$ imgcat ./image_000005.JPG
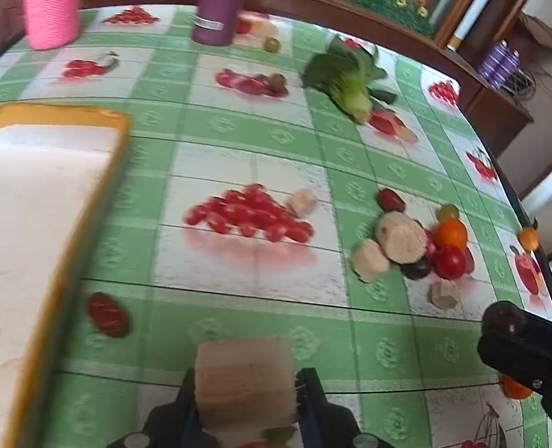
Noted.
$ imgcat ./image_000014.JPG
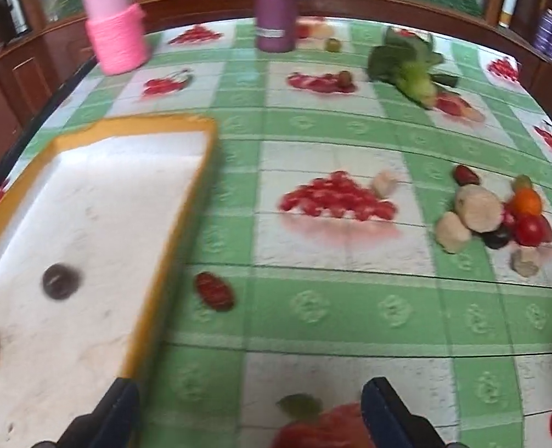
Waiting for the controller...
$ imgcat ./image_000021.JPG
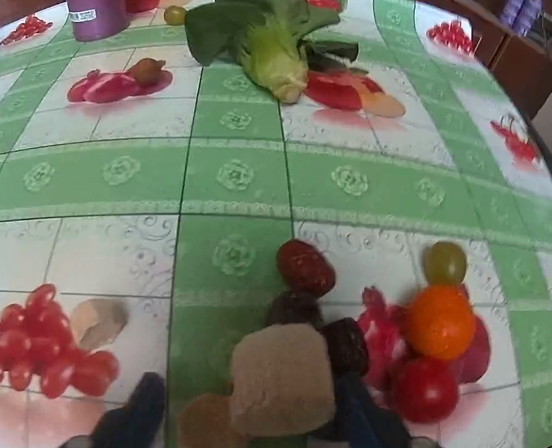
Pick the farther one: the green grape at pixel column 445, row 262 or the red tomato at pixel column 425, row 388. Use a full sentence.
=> Between the green grape at pixel column 445, row 262 and the red tomato at pixel column 425, row 388, the more distant from the lens is the green grape.
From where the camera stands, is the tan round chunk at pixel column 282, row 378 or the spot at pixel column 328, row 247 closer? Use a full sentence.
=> Of the tan round chunk at pixel column 282, row 378 and the spot at pixel column 328, row 247, nearest the camera position is the tan round chunk at pixel column 282, row 378.
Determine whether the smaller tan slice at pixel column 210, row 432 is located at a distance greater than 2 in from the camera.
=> yes
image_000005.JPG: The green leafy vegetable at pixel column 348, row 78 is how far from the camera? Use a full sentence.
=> Looking through the camera, the green leafy vegetable at pixel column 348, row 78 is about 15.0 in away.
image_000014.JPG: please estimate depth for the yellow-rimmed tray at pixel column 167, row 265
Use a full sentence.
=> The distance between the lens and the yellow-rimmed tray at pixel column 167, row 265 is 6.7 in.
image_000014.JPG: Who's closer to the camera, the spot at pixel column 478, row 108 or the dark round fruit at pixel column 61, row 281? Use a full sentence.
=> Comparing how far the spot at pixel column 478, row 108 and the dark round fruit at pixel column 61, row 281 are from the camera, the nearer is the dark round fruit at pixel column 61, row 281.
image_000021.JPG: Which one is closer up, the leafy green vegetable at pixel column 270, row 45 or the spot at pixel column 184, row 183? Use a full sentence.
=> Weighing the leafy green vegetable at pixel column 270, row 45 against the spot at pixel column 184, row 183 for camera distance, the nearer is the spot at pixel column 184, row 183.
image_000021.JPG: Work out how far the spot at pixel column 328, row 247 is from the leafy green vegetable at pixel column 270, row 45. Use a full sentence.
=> distance from the spot at pixel column 328, row 247 to the leafy green vegetable at pixel column 270, row 45 is roughly 5.9 in
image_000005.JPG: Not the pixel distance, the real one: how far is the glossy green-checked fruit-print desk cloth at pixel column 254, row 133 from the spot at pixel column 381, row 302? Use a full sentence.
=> Measured in 3D, the distance from the glossy green-checked fruit-print desk cloth at pixel column 254, row 133 to the spot at pixel column 381, row 302 is 7.5 in.
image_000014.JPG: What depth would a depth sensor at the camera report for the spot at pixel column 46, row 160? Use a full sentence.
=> The spot at pixel column 46, row 160 lies at roughly 11.1 in from the camera.
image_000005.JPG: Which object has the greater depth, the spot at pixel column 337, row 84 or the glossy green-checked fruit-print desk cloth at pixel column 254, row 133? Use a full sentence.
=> Between the spot at pixel column 337, row 84 and the glossy green-checked fruit-print desk cloth at pixel column 254, row 133, the greater distance from the camera belongs to the spot at pixel column 337, row 84.
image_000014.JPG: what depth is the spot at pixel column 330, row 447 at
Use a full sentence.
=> The depth of the spot at pixel column 330, row 447 is 6.0 in.
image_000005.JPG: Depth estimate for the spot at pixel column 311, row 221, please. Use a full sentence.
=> As far as I can tell, the spot at pixel column 311, row 221 is 10.4 in from the camera.
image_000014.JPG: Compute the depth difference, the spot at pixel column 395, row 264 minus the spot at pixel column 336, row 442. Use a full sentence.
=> Measured from the camera, the spot at pixel column 395, row 264 sits behind the spot at pixel column 336, row 442 by 3.1 in.
